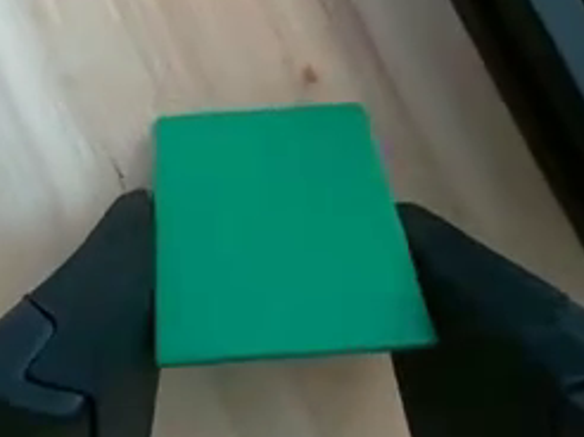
check: width of the green block located at (283, 264) < 40 millimeters?
yes
